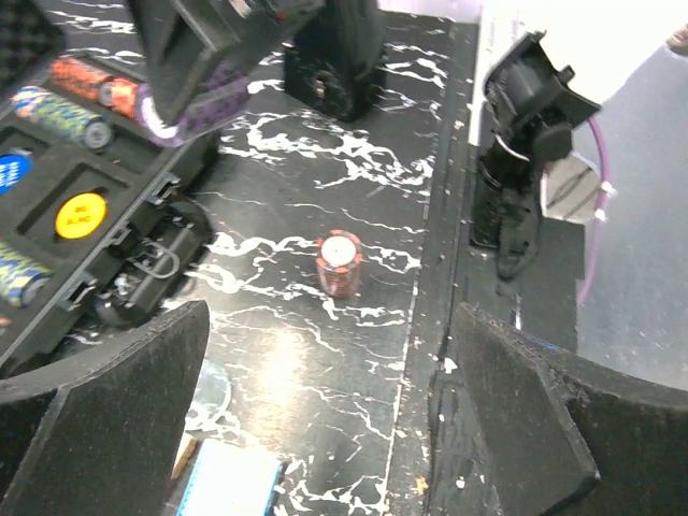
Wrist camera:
Is it the case that the spot at (646, 96) is closer to the camera than the spot at (501, 283)? -> No
Estimate depth: the spot at (585, 455). -> 7.4cm
So which is further, the spot at (128, 240) or the black marbled table at (355, 151)? -> The black marbled table at (355, 151)
Measured from the camera, is the spot at (612, 128) farther than the spot at (23, 272)? -> Yes
